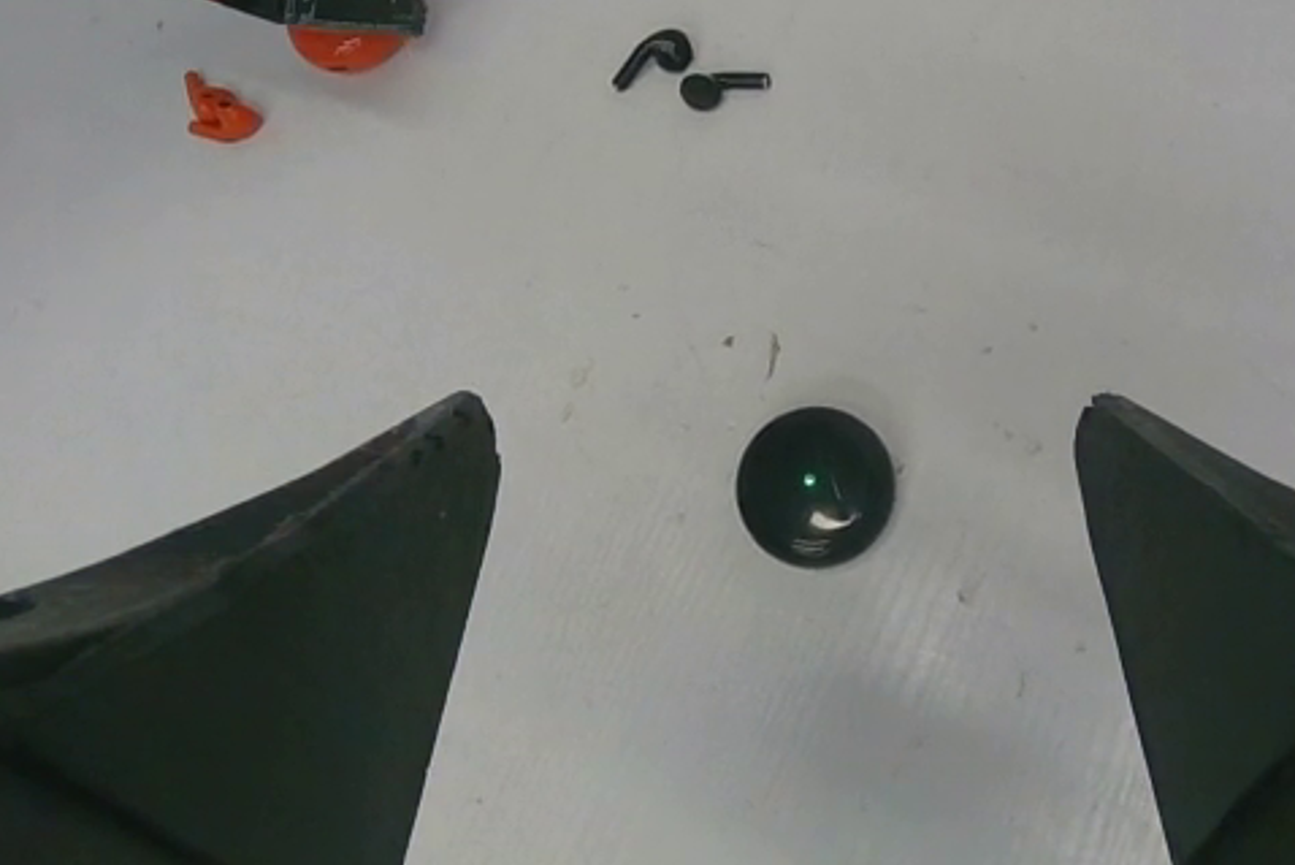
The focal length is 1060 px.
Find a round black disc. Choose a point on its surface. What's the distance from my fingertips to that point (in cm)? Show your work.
Where the fingertips would meet: pixel (787, 417), depth ≈ 14.9 cm
Round black disc: pixel (814, 486), depth ≈ 31.7 cm
Forward = object depth - fingertip depth = 31.7 - 14.9 = 16.8 cm
Right of the fingertips ≈ 0.6 cm
Down from the fingertips ≈ 4.1 cm
Total distance = √(forward² + right² + down²) = √(16.8² + 0.6² + 4.1²) = 17.3 cm
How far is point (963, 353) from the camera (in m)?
0.344
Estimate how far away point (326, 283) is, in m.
0.395
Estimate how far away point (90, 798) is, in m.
0.064
